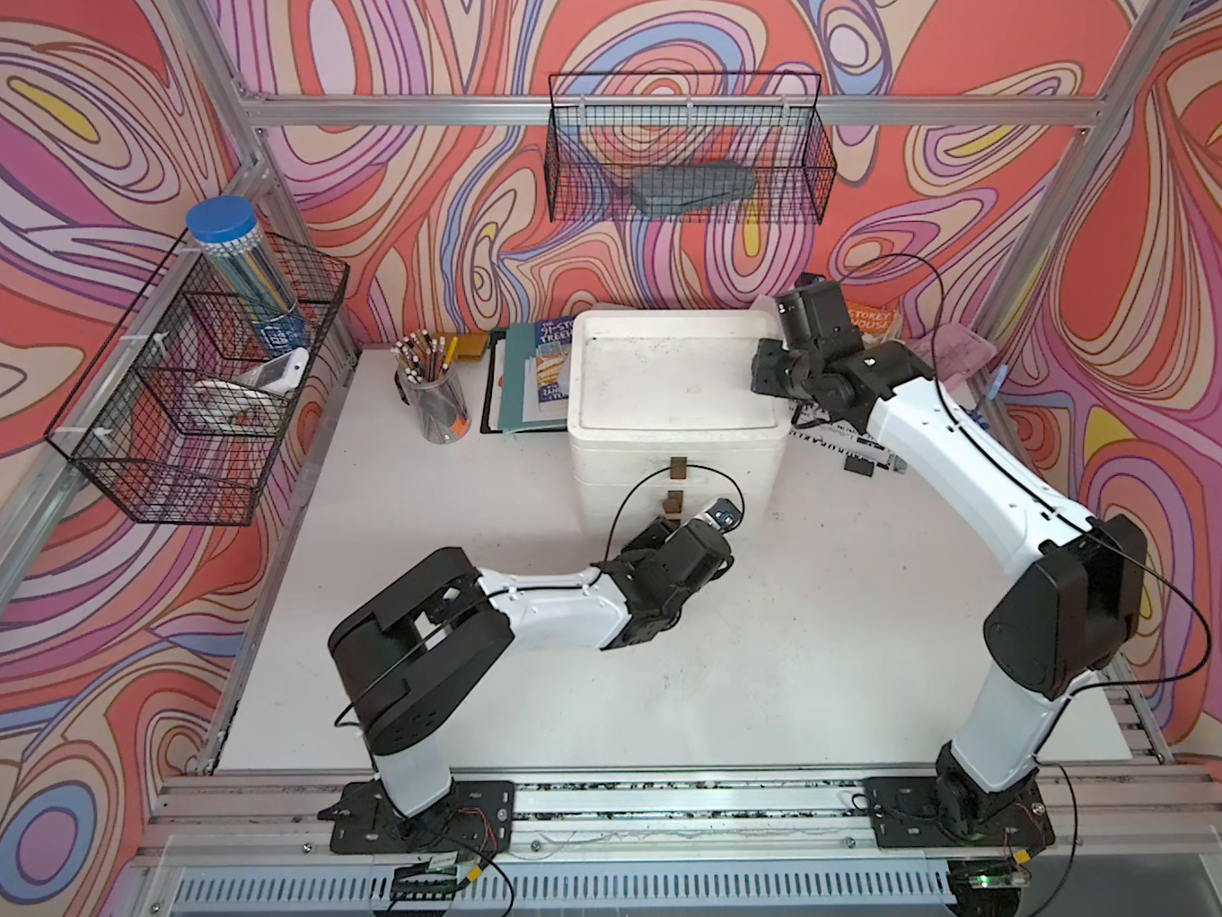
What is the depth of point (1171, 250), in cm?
81.8
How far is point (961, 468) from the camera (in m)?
0.526
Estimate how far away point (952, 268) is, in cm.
114.7
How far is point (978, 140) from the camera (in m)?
0.971
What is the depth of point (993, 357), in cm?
120.4
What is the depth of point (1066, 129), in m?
0.942
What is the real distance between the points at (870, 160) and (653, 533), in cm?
65.5
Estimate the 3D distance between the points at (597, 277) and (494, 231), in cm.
19.1
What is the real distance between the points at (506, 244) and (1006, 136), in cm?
78.3
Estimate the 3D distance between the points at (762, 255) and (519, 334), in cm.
45.7
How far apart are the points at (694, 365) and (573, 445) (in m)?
0.200
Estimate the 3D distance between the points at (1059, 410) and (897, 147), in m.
0.492
